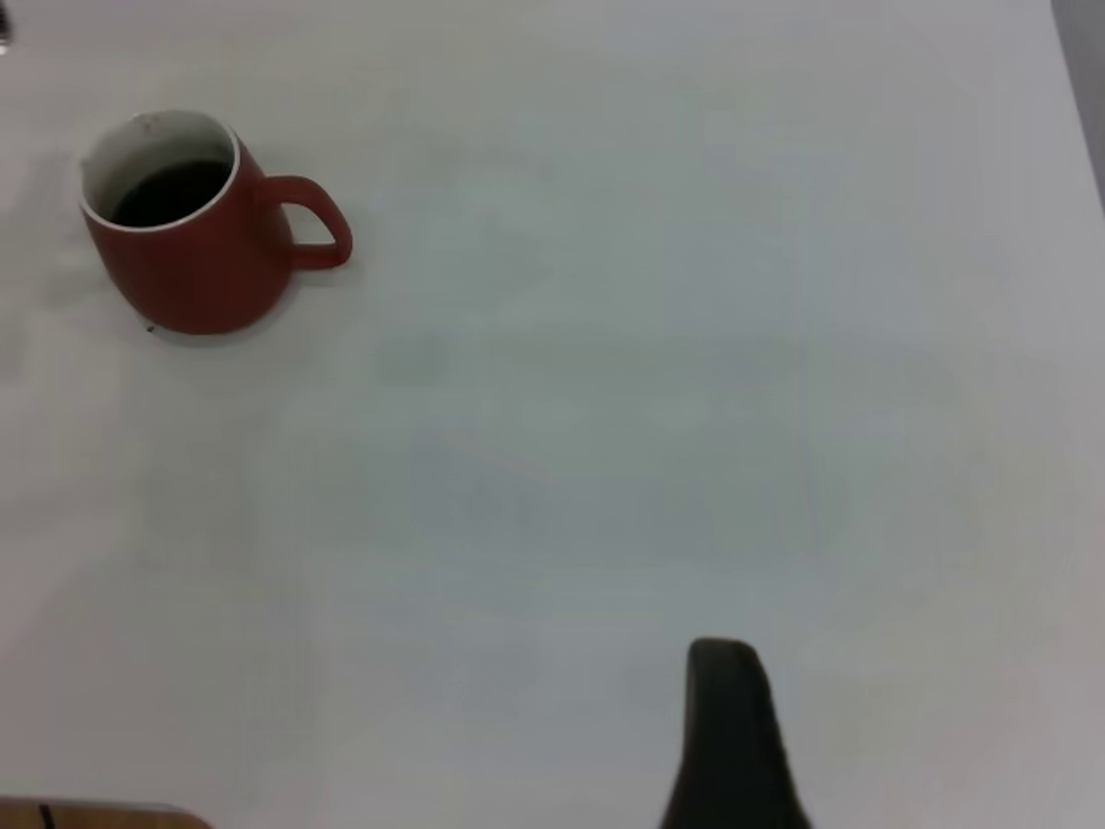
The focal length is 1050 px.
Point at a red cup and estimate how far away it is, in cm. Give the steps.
Location: (187, 242)
Endpoints: (108, 275), (263, 174)
Span in the image = √((263 − 108)² + (275 − 174)²) = 185 px
Actual span ≈ 9.4 cm
Depth = focal length × actual span / span in the image = 1050 × 9.4 / 185 = 53.4 cm
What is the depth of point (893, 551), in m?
0.50
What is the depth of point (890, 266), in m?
0.58
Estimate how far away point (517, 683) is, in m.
0.47
